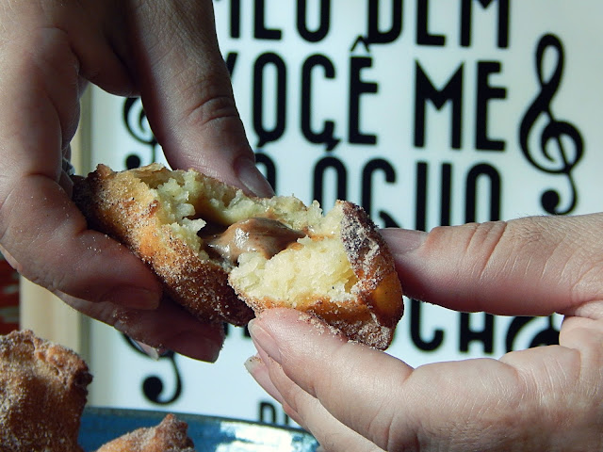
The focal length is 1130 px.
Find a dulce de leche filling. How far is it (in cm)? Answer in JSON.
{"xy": [252, 238], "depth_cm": 27.1}
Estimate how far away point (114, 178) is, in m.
0.278
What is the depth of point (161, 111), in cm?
31.7
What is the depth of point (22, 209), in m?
0.258
